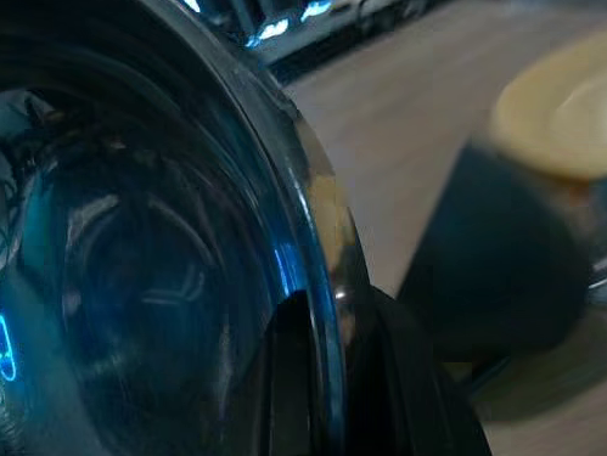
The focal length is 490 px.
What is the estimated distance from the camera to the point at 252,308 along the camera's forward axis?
0.381 ft

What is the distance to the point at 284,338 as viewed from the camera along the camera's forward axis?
0.076 metres

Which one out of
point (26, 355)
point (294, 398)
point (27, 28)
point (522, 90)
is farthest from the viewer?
point (522, 90)

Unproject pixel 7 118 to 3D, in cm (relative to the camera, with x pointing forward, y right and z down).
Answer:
(13.3, -8.3, -3.1)

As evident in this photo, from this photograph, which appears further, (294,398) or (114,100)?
(114,100)

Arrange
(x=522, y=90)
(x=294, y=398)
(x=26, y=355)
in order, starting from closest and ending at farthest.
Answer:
1. (x=294, y=398)
2. (x=26, y=355)
3. (x=522, y=90)

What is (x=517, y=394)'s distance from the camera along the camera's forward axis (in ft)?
0.658

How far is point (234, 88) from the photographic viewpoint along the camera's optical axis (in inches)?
2.84

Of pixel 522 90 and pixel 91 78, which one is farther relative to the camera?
pixel 522 90

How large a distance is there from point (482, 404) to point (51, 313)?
170mm

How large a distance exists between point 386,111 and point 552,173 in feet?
0.658

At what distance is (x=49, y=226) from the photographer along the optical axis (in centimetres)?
14.3

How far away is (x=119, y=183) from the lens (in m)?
0.131

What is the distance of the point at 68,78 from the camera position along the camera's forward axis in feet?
0.403

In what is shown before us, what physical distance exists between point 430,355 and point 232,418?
0.031 m

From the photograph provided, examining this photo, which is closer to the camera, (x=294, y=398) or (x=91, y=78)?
(x=294, y=398)

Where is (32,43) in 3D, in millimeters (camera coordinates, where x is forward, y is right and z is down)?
(116, -66, -45)

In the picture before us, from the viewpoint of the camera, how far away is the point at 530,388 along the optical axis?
200 millimetres

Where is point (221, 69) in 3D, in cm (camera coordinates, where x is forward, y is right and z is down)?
(7.3, -1.2, -2.4)

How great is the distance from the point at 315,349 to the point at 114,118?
87 millimetres

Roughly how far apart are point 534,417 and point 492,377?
2.3cm

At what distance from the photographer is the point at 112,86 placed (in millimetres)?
119

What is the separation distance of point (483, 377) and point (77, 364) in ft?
0.537
